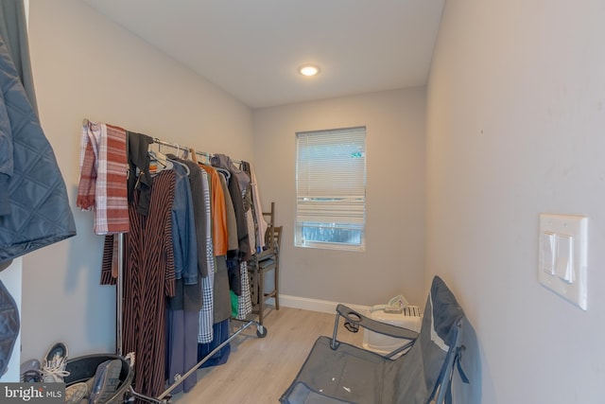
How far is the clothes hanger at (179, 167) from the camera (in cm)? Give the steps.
Opposite edges: (168, 160), (189, 170)
True size ≈ 14.8 cm
Size in pixels = √((189 - 168)² + (170 - 160)²) = 23 px
Focal length ≈ 260 px
Depth = focal length × true size / size in pixels = 260 × 14.8 / 23 = 167.3 cm
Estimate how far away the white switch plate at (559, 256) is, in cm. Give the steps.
Opposite edges: (580, 215), (580, 308)
True size ≈ 15.1 cm
Size in pixels = 308 - 215 = 93 px
Depth = focal length × true size / size in pixels = 260 × 15.1 / 93 = 42.2 cm
